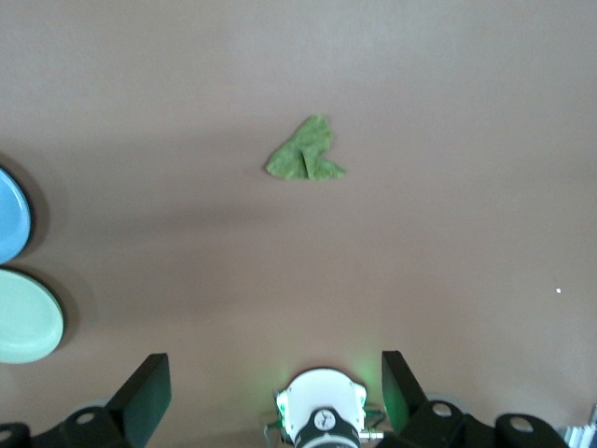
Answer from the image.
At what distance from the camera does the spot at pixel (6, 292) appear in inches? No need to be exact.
25 inches
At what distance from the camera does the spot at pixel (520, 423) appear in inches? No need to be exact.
4 inches
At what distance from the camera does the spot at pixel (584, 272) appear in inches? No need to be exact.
26 inches
